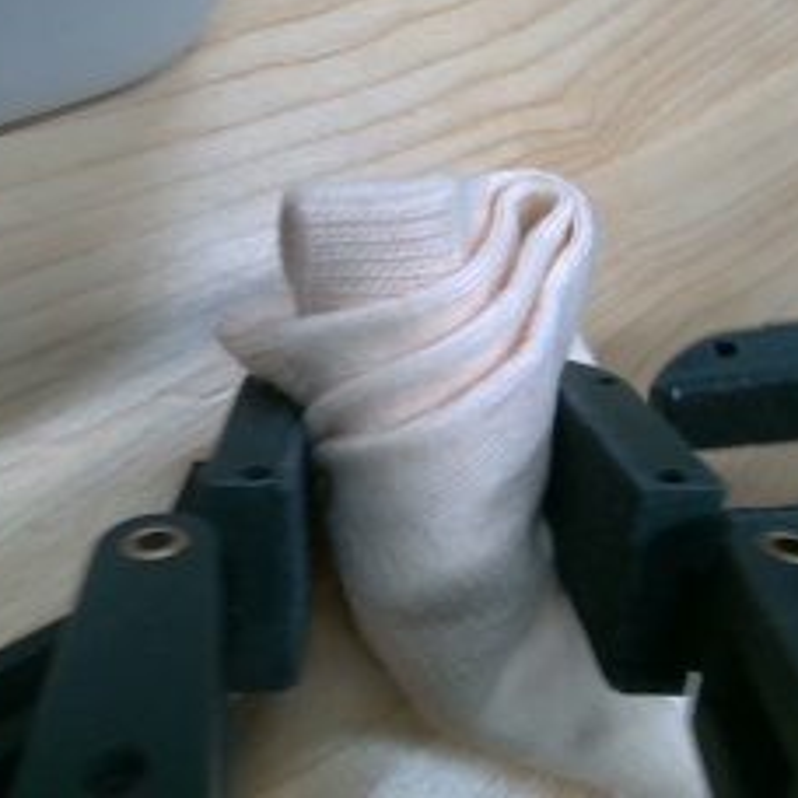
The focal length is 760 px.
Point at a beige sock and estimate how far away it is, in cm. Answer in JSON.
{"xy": [411, 341], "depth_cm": 8.3}
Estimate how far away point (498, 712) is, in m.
0.087
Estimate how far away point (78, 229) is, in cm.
11.3
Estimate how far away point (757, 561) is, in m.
0.064
